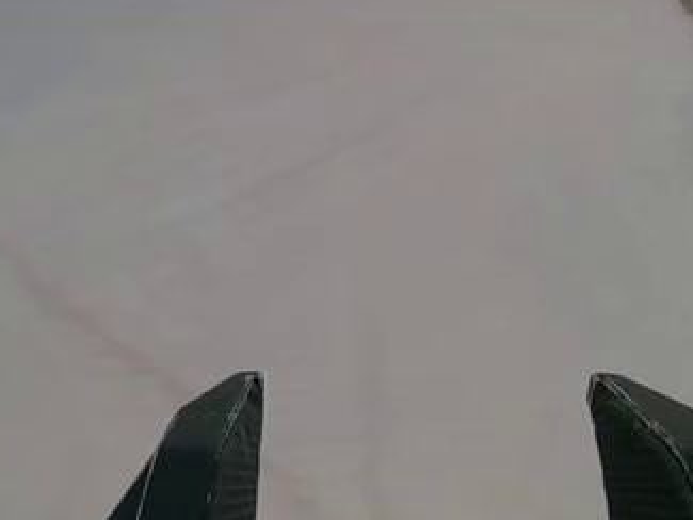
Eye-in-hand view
Point (480, 220) is how far from the camera (centimetres)? Tell me briefly. In camera coordinates, point (480, 220) has a depth of 61.3 centimetres.
What's the camera's distance to point (195, 212) (centimetres)? Tell me briefly. The z-distance from the camera to point (195, 212) is 63.1 centimetres.
Order point (246, 350) and point (670, 160) by distance to the camera: which is closest? Use a full sentence. Between point (246, 350) and point (670, 160), the lens is nearest to point (246, 350).
Need depth of point (233, 186) from the camera. Measure in centimetres. Tell me briefly. The depth at point (233, 186) is 65.5 centimetres.
Depth to point (595, 344), please. Measure in centimetres. Use a full sentence. The distance between the camera and point (595, 344) comes out to 52.2 centimetres.
does point (691, 416) sit further than 20 centimetres away from the lens
Yes or no? no
need distance point (233, 186) to point (670, 160)
Measure in centimetres. Use a full sentence. The actual distance between point (233, 186) and point (670, 160) is close to 33.3 centimetres.
How distant is point (195, 212) from point (595, 344) (centimetres)? Use a full sentence. The vector from point (595, 344) to point (195, 212) has a length of 29.7 centimetres.
